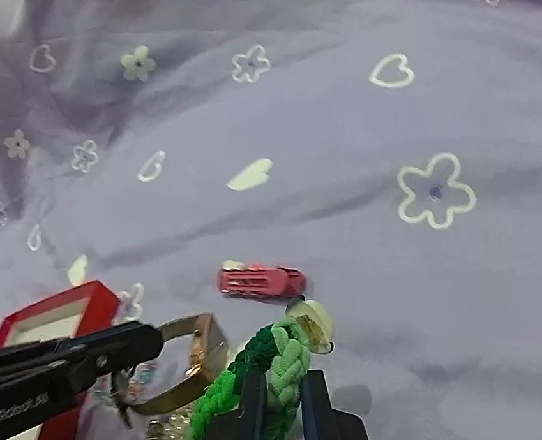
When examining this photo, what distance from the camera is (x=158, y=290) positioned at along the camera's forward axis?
28.3 centimetres

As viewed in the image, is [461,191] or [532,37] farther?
[532,37]

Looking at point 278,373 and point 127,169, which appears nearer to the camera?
point 278,373

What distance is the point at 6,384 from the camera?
0.339ft

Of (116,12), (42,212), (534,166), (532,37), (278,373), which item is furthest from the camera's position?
(42,212)

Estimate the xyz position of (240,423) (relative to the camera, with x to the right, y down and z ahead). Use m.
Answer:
(-0.008, 0.050, 0.087)

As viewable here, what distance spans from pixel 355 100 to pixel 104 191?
0.965ft

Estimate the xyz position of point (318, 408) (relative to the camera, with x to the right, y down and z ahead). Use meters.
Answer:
(0.012, 0.048, 0.093)

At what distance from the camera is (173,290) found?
27.2 centimetres

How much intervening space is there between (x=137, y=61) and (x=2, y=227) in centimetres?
38.0

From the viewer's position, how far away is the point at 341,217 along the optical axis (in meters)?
0.223

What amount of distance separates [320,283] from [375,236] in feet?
0.127

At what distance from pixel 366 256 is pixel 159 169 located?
9.87 inches

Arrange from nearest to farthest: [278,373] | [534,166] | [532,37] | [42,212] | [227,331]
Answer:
[278,373], [534,166], [227,331], [532,37], [42,212]

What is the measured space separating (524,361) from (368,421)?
69 mm

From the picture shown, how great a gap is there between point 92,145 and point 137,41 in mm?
145

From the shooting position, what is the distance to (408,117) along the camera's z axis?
256mm

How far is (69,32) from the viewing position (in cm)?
41.3

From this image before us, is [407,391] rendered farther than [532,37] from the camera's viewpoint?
No

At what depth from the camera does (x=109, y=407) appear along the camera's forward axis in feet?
0.751

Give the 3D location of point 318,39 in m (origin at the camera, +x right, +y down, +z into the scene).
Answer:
(0.044, -0.175, 0.349)

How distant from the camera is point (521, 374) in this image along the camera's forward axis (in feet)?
0.394

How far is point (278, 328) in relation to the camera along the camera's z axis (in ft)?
0.441
